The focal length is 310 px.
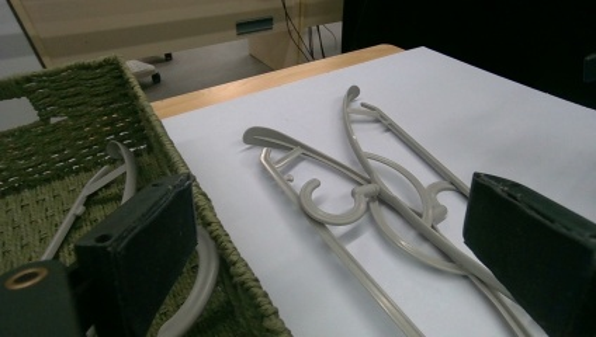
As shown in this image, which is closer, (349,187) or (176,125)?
(349,187)

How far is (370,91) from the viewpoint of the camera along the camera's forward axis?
519 mm

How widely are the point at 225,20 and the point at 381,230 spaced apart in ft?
4.76

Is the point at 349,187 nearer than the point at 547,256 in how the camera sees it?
No

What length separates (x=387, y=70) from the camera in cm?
59.0

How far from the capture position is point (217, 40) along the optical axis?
58.05 inches

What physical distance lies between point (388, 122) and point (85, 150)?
0.37m

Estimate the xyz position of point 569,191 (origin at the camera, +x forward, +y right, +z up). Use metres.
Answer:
(0.347, 0.311, -0.027)

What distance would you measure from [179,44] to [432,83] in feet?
3.96

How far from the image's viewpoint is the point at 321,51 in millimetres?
1945

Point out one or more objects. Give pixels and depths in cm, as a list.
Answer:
- white sheet (492, 111): 48.3 cm

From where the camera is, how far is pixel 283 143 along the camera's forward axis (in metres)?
0.38

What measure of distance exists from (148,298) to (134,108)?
31.6cm

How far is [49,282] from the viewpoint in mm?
56

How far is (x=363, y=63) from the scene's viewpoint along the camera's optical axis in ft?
2.01

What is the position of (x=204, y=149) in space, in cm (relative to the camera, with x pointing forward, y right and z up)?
(38.0, -11.7, 2.4)

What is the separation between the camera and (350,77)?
21.95 inches

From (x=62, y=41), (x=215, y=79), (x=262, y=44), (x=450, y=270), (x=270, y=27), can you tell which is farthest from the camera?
(x=262, y=44)
